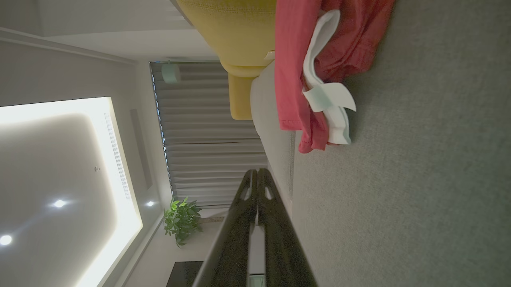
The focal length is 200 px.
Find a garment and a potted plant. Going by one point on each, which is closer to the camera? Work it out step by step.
Garment: at (346, 55), depth ≈ 15.4 cm
Potted plant: at (181, 215), depth ≈ 347.2 cm
Depths: 15.4 < 347.2
Closer to the camera: garment
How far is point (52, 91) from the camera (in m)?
1.884
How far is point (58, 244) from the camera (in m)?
2.124
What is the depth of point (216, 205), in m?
4.449
